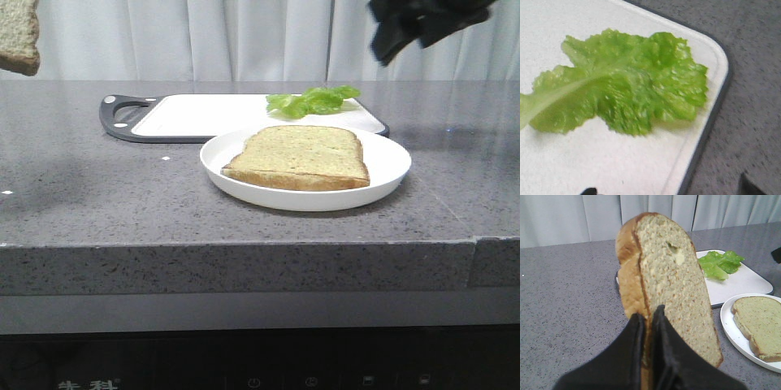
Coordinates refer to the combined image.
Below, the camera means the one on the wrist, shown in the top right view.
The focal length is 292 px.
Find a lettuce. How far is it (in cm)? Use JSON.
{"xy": [618, 89], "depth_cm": 23.4}
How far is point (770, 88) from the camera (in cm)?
29.3
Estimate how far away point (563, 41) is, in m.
0.28
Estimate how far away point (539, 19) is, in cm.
28.4
